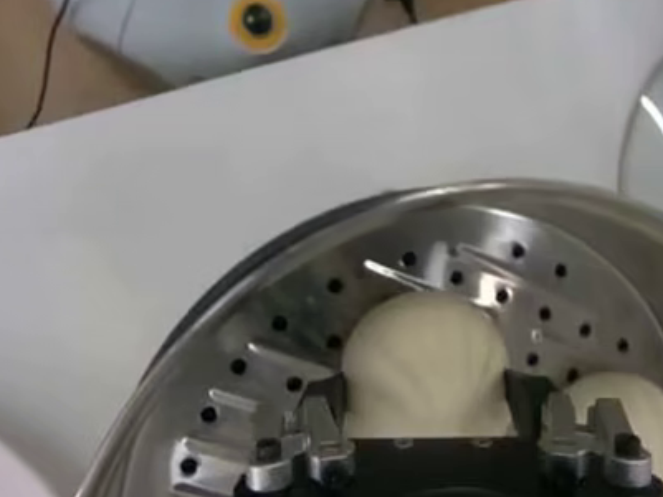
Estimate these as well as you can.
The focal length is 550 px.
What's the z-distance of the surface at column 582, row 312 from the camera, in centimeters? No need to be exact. 26 centimeters
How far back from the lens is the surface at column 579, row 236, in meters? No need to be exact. 0.25 meters
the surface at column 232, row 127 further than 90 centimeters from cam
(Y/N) N
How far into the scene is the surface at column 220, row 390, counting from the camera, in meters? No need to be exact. 0.23 meters
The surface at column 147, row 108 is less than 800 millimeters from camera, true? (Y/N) Y
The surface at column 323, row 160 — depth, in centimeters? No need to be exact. 38 centimeters
